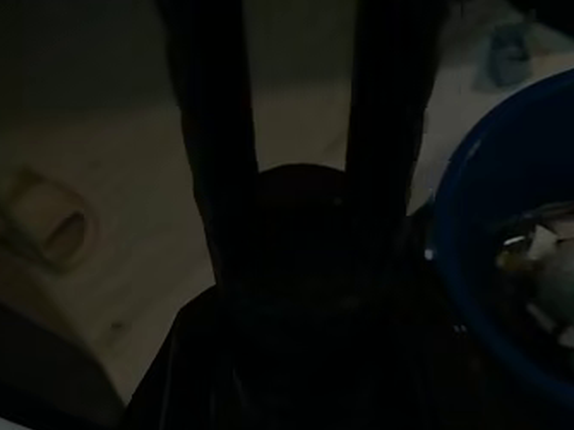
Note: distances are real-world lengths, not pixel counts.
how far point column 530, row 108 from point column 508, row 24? about 376 millimeters
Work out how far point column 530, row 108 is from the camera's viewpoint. about 566 millimeters
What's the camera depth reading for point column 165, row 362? about 81 millimeters
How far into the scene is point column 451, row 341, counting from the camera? about 81 millimeters
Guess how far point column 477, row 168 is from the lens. about 565 millimeters
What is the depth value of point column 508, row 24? about 896 millimeters
